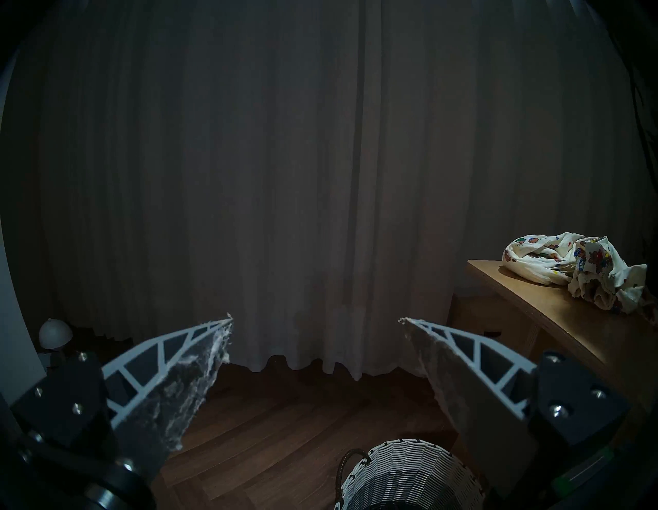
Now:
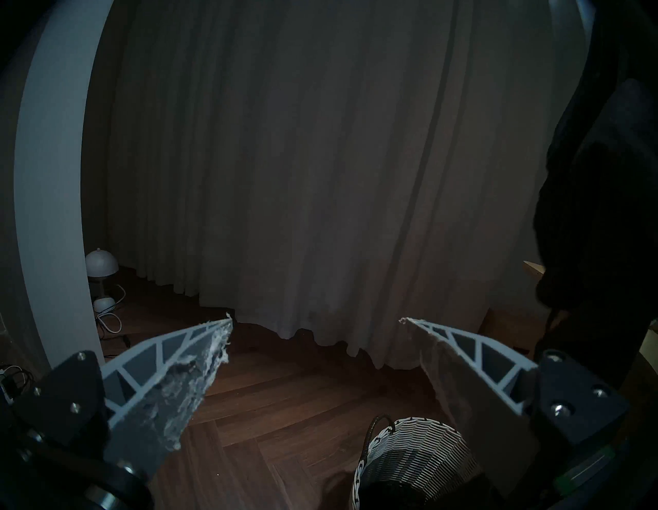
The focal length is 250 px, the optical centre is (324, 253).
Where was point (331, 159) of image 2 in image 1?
[262, 179]
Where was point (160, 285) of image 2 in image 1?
[118, 341]
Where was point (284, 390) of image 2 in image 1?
[262, 429]
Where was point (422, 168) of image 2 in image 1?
[356, 172]
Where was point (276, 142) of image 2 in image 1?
[200, 172]
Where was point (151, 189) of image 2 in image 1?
[87, 244]
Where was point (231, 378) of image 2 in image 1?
[205, 429]
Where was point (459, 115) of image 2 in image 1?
[383, 109]
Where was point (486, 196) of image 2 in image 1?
[426, 187]
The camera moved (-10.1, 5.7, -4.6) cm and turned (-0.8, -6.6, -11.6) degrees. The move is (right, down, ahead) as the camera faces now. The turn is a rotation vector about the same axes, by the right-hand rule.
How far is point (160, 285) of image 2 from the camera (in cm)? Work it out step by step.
Same point in image 1: (118, 341)
Lens distortion: too large to triangulate
Estimated depth ~ 138.7 cm
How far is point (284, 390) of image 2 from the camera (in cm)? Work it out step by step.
Same point in image 1: (262, 429)
Lens distortion: too large to triangulate
Estimated depth ~ 96.2 cm
